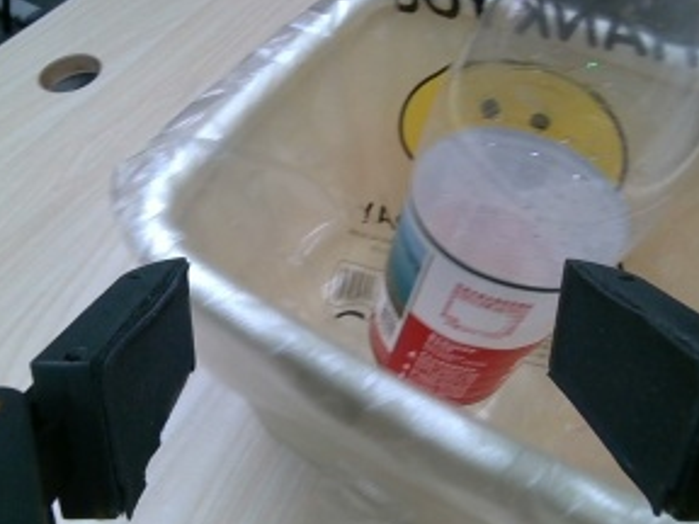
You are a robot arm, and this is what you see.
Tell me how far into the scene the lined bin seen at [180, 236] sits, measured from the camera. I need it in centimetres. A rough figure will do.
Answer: about 14 centimetres
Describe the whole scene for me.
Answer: A bin lined with a clear plastic bag sits on a light wood-grain surface that has a round hole in it. Inside the bin is a clear container with a red and white label, and a yellow smiley face and some black lettering are visible on the bag. Two dark gripper fingers come into view at the left and right.
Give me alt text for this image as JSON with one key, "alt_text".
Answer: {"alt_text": "Wrist camera view of a clear container with a red and white label inside a plastic-lined bin, with dark gripper fingers on either side"}
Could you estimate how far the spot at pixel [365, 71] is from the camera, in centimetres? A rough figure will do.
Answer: about 22 centimetres
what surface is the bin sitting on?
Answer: A light wood-grain surface
